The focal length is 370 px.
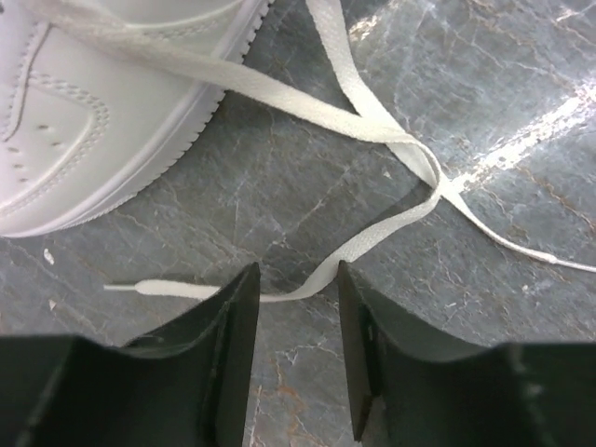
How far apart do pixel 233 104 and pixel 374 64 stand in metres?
0.055

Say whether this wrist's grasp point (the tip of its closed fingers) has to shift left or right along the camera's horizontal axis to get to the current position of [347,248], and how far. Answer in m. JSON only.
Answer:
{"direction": "right", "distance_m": 0.020}

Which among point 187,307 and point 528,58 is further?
point 187,307

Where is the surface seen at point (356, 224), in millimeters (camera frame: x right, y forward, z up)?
(21, 146, 0)

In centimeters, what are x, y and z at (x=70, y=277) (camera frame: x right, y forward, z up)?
(-11.7, 18.1, -2.6)

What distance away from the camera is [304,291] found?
159mm

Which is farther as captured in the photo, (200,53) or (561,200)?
(561,200)

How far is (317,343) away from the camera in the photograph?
0.165 m

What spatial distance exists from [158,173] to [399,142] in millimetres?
96

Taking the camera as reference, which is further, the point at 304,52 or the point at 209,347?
the point at 304,52

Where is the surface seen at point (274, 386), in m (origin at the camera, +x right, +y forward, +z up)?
(-0.014, 0.176, -0.078)

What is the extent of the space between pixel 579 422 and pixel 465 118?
11.8 centimetres

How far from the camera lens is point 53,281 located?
0.184 meters

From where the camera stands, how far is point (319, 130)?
0.456ft

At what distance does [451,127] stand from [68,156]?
0.125 metres

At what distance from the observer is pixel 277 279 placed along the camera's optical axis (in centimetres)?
16.0

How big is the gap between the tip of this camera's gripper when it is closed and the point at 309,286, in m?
0.012

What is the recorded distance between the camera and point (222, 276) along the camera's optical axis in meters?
0.164

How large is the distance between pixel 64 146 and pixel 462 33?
12.9 centimetres

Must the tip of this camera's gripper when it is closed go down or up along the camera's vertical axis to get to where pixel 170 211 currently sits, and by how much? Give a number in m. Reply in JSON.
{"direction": "up", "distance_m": 0.024}

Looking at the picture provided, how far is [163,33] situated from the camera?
0.084 metres

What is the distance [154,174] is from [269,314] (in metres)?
0.078

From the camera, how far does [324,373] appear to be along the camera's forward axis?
0.553 ft

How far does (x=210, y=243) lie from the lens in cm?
16.1

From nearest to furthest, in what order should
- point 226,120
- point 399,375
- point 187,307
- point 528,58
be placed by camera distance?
point 399,375 → point 528,58 → point 226,120 → point 187,307

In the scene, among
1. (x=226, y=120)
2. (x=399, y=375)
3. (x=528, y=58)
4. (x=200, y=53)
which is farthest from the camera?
(x=226, y=120)

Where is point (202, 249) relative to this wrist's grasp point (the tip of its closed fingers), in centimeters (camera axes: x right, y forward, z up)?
(-4.3, 1.3, 0.8)
